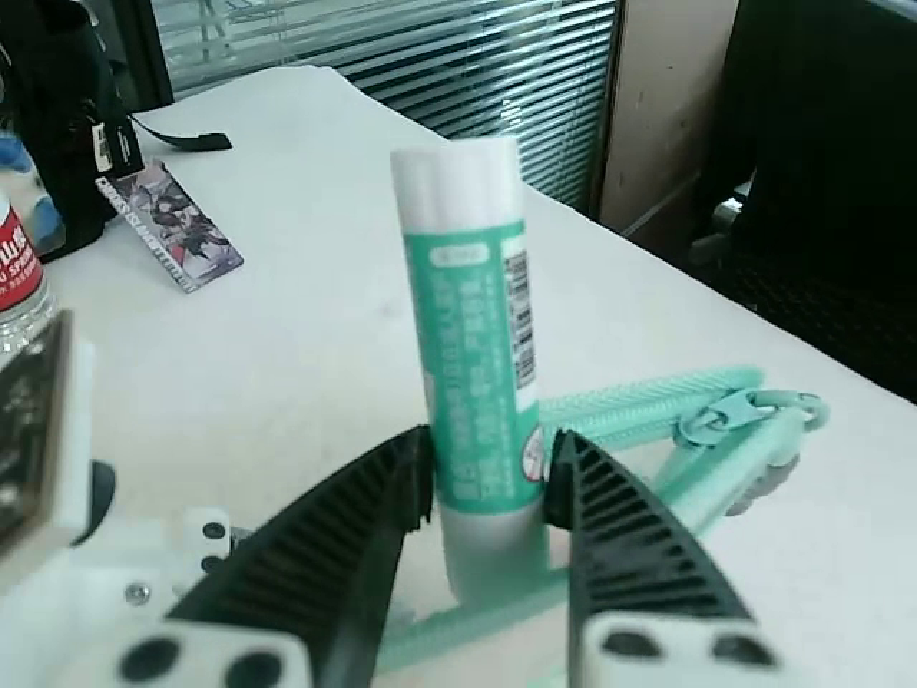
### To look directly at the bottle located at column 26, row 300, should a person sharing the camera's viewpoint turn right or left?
Left

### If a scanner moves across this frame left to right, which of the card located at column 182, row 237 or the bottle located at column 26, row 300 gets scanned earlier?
The bottle

